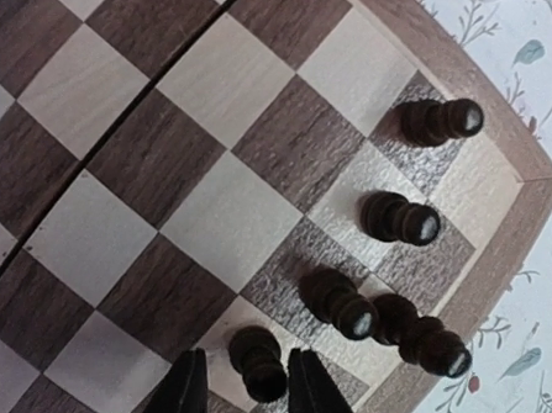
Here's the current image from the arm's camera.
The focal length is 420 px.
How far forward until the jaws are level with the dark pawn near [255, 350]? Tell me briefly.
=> 14 millimeters from the fingertips.
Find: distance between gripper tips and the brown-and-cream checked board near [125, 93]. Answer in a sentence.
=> That's about 80 millimeters.
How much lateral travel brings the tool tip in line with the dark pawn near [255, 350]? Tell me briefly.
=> About 2 millimeters right, I think.
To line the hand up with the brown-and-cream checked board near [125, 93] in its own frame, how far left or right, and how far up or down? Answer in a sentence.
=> The gripper should go 35 millimeters left and 53 millimeters up.
